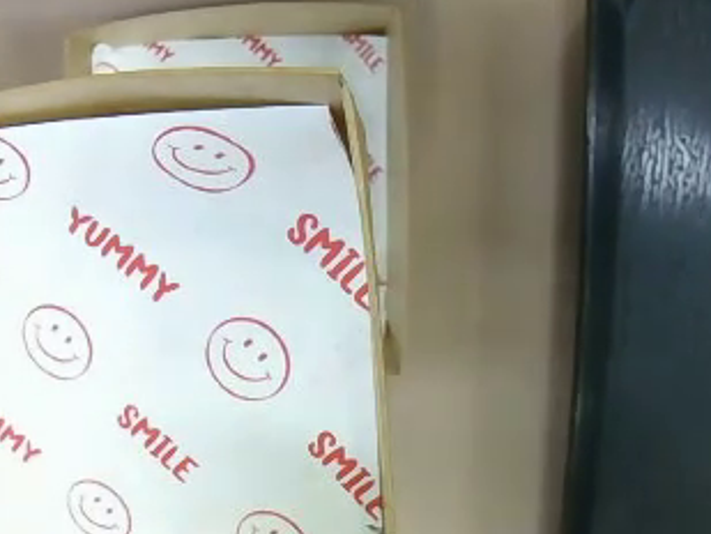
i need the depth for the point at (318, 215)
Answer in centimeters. ~13.7 cm
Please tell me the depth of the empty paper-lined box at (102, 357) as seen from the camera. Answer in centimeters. ~15.4 cm
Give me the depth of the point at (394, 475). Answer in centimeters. ~37.4 cm
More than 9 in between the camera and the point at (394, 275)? yep
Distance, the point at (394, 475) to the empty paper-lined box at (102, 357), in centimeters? ~24.3 cm
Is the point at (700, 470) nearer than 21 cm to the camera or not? nope
